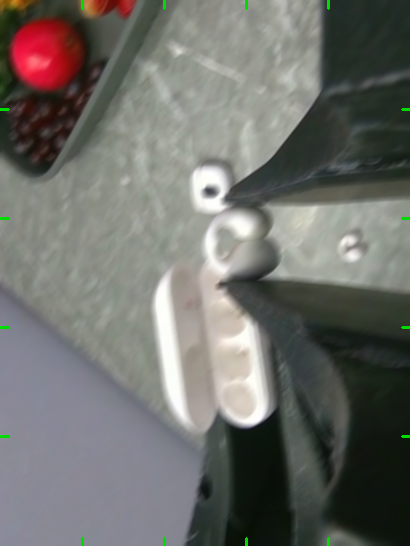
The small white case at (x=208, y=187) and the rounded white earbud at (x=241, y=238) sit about 376 millimetres from each other.
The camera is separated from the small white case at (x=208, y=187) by 517 millimetres.
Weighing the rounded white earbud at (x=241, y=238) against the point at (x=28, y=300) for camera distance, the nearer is the rounded white earbud at (x=241, y=238).
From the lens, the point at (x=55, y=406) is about 742 millimetres away.
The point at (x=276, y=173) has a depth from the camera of 100 millimetres.
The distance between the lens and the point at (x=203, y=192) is 518 millimetres.
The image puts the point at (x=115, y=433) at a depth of 744 millimetres.
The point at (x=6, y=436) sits 683 millimetres from the camera.
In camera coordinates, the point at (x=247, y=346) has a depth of 184 millimetres.
